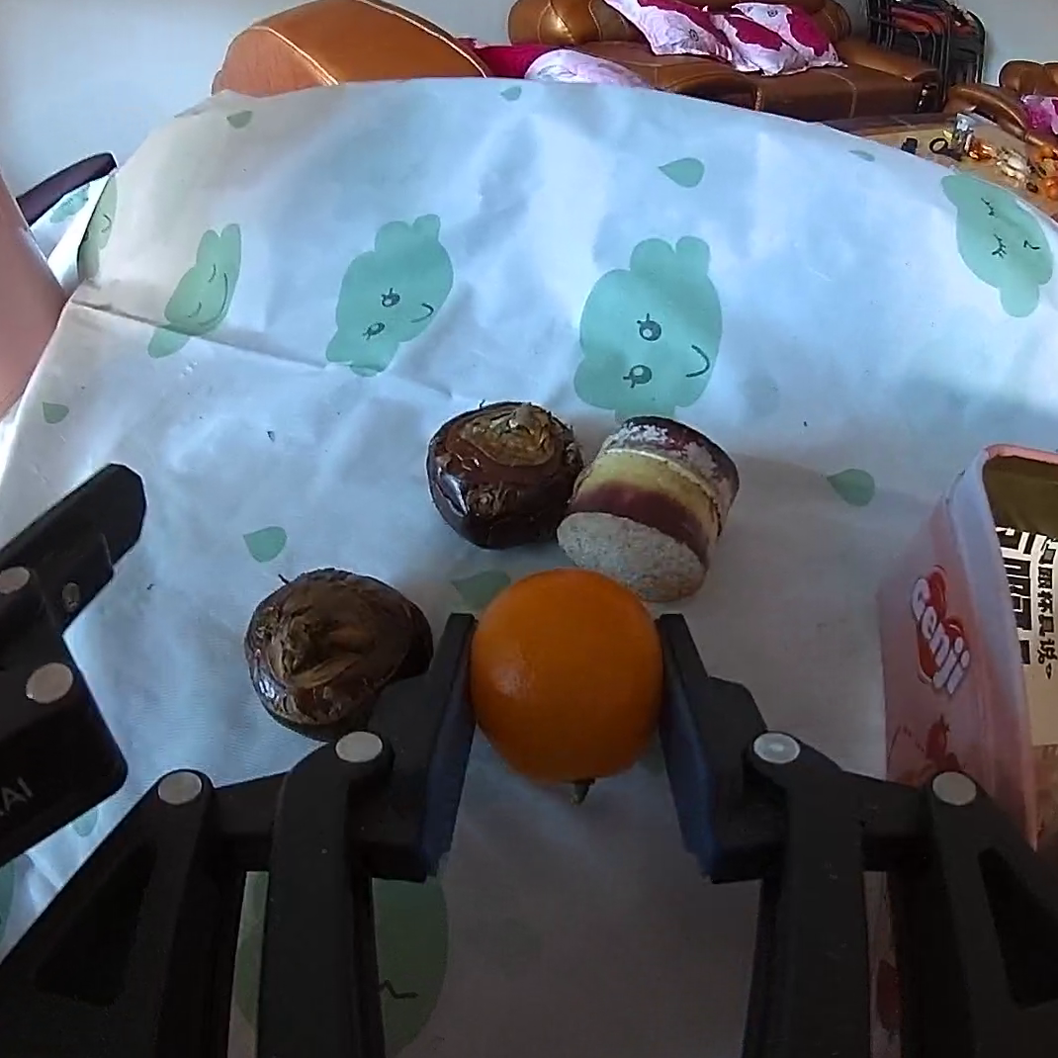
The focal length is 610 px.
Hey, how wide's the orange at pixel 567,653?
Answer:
Approximately 32 mm
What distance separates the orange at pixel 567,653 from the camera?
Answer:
Approximately 94 mm
